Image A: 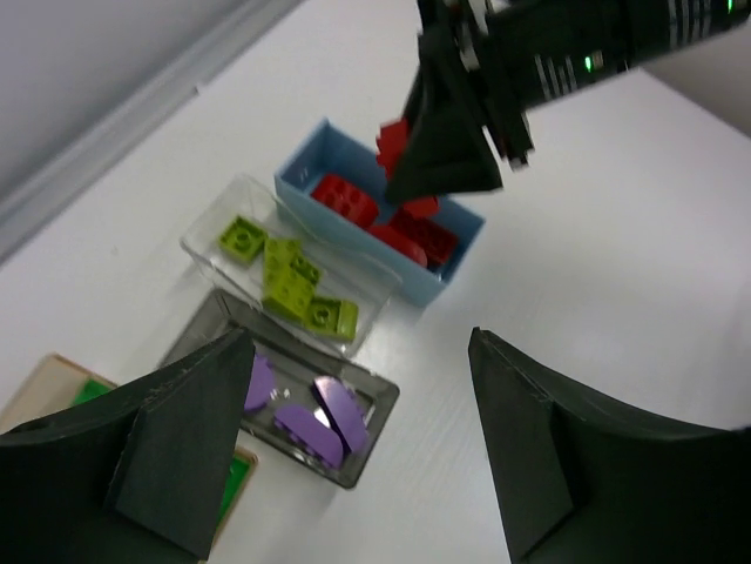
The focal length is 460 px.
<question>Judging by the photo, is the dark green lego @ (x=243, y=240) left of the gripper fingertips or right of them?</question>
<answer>left</answer>
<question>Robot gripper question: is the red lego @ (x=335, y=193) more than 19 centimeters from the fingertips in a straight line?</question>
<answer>yes</answer>
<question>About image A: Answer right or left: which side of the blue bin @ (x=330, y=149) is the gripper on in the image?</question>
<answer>right</answer>
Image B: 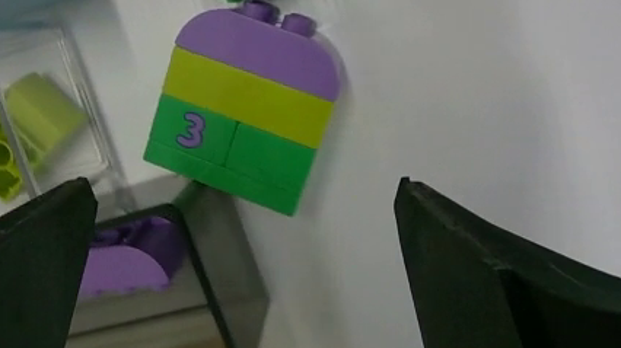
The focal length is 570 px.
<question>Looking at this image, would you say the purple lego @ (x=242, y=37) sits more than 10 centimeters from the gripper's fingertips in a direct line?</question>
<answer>no</answer>
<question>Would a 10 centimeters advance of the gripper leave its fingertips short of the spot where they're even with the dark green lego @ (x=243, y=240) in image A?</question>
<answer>yes</answer>
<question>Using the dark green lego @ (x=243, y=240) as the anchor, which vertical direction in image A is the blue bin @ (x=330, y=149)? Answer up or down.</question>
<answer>up</answer>
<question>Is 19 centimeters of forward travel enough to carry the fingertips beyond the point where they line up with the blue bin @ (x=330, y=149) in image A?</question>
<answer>no</answer>
